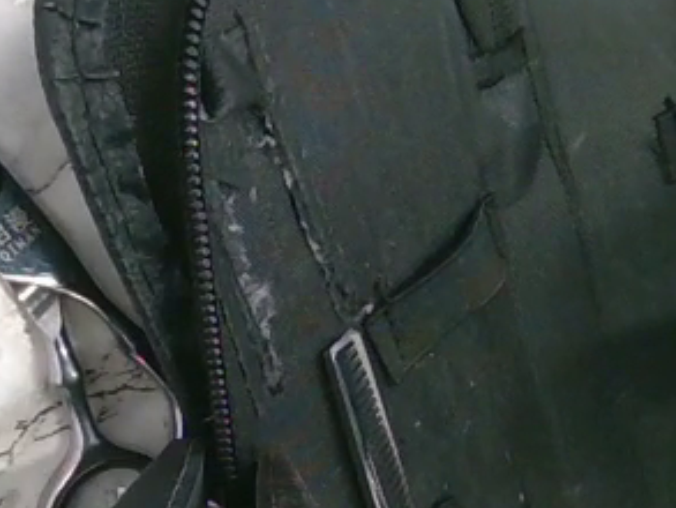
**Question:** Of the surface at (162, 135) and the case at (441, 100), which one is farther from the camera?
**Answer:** The case at (441, 100)

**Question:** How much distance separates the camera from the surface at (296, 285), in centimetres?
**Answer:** 15.4 cm

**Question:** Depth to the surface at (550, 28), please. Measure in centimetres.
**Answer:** 19.2 cm

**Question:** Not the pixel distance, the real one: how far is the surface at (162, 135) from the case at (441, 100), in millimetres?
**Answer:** 61 mm

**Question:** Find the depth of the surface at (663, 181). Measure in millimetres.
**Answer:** 213 mm

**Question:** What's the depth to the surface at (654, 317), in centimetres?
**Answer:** 21.9 cm

